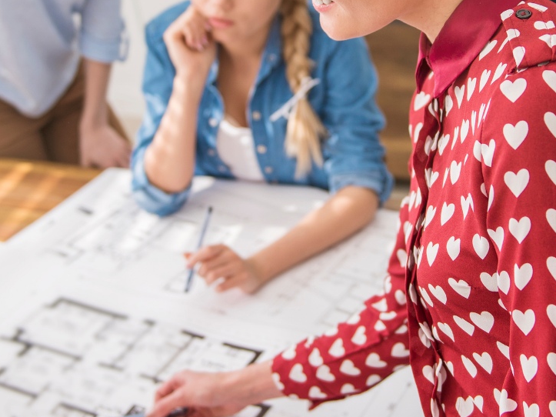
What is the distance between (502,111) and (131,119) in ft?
10.5

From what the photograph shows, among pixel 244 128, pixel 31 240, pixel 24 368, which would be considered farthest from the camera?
pixel 244 128

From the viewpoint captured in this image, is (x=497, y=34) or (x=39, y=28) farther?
(x=39, y=28)

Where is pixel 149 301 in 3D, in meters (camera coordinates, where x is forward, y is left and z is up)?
(1.05, 0.20, -0.14)

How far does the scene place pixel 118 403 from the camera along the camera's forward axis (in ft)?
2.89

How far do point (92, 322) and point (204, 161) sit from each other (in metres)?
0.51

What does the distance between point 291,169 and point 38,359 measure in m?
0.61

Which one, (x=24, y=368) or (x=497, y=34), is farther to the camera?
(x=24, y=368)

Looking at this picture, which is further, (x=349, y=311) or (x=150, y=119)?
(x=150, y=119)

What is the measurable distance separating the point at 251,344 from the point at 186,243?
0.95 ft

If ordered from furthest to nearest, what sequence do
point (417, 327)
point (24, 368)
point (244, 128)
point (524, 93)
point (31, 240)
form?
point (244, 128), point (31, 240), point (24, 368), point (417, 327), point (524, 93)

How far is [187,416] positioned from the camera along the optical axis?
0.84m

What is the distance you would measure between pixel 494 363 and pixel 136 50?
3.06 meters

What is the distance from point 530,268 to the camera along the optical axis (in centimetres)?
46

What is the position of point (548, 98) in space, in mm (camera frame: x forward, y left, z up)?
(450, -174, 71)

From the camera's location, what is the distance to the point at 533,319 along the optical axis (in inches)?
18.3

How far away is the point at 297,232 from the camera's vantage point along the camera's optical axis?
3.71ft

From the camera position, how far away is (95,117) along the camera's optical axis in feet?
5.42

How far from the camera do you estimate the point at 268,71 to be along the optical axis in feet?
4.35

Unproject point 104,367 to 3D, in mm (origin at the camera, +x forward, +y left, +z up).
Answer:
(939, 238, -217)

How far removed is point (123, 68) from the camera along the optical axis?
3.44 metres

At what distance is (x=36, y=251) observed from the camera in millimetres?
1156

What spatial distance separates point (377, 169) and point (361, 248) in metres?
0.20
